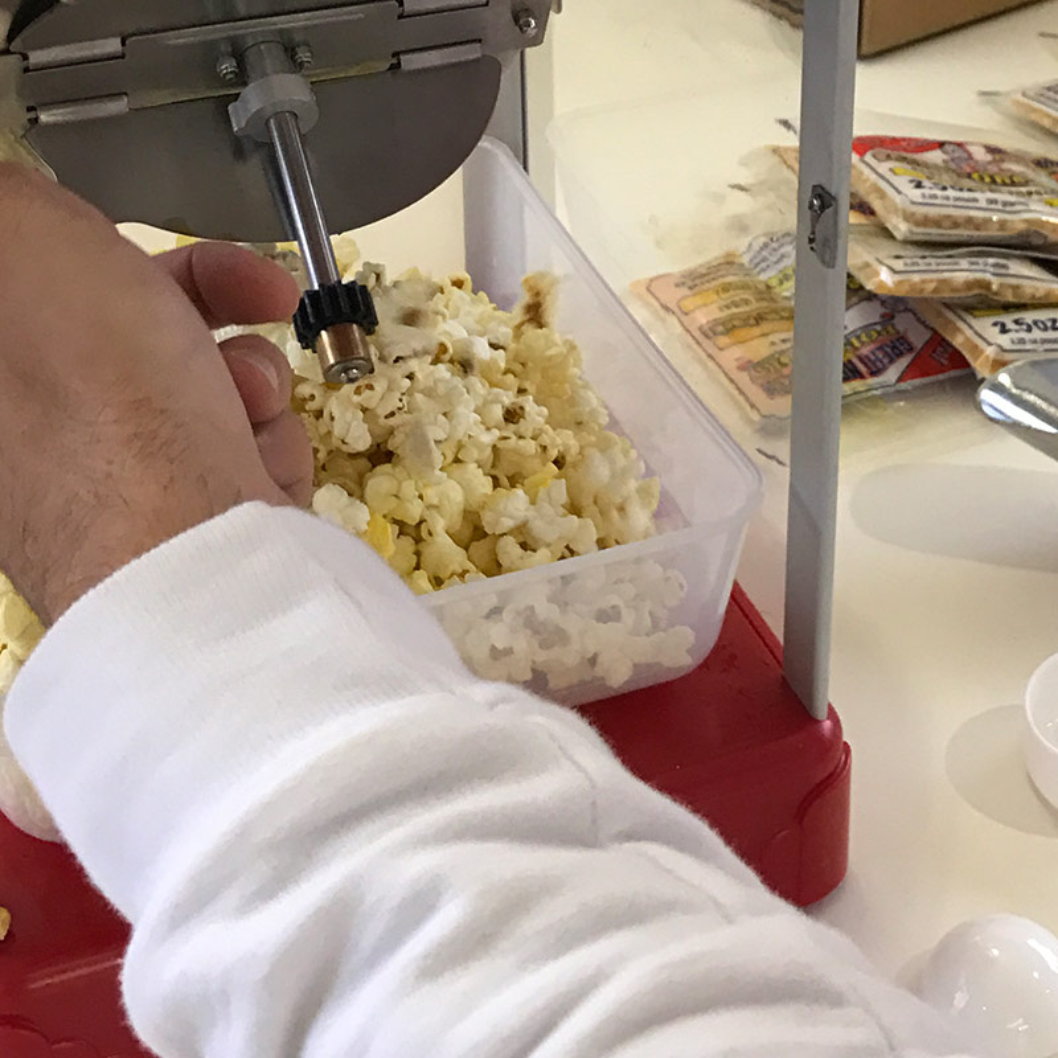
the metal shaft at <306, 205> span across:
0.9 centimeters
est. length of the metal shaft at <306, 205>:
8.4 centimeters
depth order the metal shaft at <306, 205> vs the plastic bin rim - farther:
the plastic bin rim
